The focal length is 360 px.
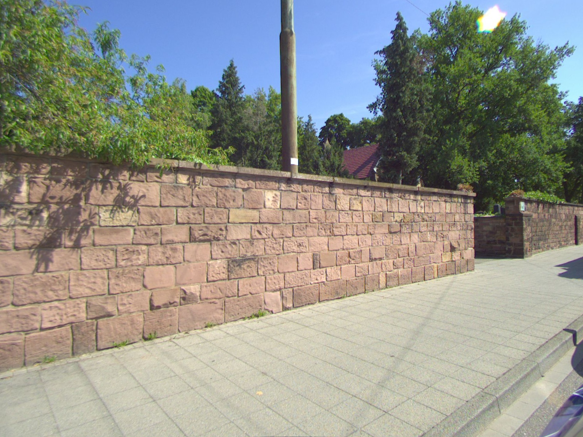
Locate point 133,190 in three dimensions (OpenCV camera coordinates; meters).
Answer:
(-1.70, -0.29, 3.89)

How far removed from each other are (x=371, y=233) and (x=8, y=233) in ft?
17.0

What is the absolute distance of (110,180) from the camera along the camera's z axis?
3.71m

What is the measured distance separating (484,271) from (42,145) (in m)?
9.28

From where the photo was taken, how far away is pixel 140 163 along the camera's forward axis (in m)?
3.96

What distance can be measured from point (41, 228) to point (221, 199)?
1.91 m

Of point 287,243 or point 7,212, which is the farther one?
point 287,243

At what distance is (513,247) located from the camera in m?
12.7

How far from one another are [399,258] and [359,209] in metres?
1.51

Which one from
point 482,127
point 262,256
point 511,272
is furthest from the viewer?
point 482,127

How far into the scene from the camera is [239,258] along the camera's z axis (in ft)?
15.5

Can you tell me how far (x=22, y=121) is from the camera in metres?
3.09

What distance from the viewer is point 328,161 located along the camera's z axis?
2962cm

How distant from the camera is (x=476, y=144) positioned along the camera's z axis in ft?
95.7

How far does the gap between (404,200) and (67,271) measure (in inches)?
230

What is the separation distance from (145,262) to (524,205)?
13.1 metres

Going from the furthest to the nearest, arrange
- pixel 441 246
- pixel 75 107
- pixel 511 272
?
1. pixel 511 272
2. pixel 441 246
3. pixel 75 107

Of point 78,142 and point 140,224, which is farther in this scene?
point 140,224

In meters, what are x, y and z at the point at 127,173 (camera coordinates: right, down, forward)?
(-1.75, -0.46, 3.87)

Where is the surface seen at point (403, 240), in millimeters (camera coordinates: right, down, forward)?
(2247, 416, 7225)

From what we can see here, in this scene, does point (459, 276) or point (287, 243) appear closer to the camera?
point (287, 243)

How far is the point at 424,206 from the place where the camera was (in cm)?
777

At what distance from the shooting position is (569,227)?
16496mm
